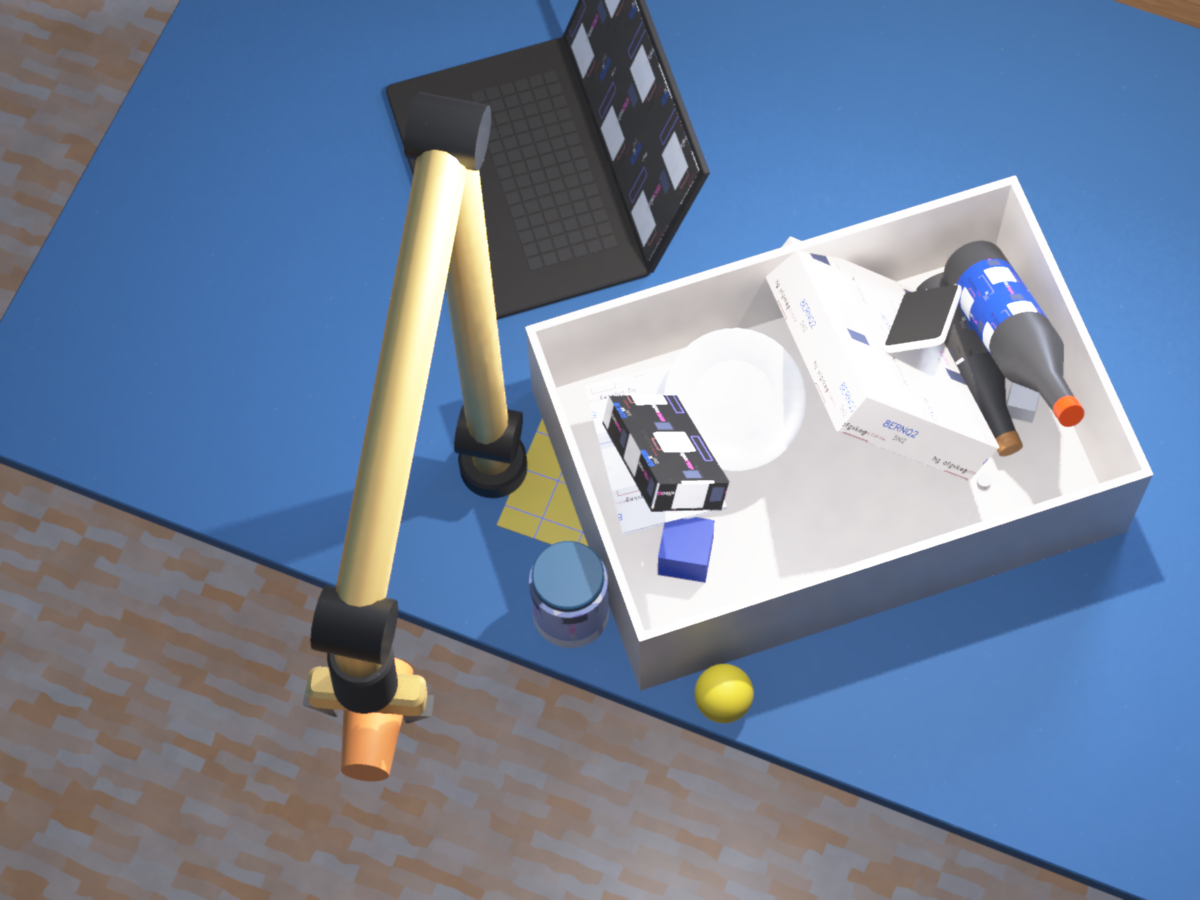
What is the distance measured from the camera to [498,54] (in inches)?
130.09

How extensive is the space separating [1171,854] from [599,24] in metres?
1.200

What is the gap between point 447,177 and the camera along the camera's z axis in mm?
2363

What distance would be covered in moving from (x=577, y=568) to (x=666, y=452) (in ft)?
0.549

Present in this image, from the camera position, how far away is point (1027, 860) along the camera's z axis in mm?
2905

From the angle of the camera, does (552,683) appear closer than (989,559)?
No

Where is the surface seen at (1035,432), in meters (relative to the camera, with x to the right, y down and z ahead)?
(0.516, -0.021, 3.089)

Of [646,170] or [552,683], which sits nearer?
[646,170]

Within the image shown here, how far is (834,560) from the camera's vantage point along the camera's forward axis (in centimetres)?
302.9

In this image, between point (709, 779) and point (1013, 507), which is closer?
point (1013, 507)

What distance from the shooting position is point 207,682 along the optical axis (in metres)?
3.671

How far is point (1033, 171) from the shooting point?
3.234m

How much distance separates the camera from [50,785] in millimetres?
3615

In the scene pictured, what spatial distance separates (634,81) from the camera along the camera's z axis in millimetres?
3130

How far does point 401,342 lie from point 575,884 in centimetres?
137.2

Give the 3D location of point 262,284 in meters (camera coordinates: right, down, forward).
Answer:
(-0.413, -0.202, 3.191)

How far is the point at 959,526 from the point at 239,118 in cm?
103.9
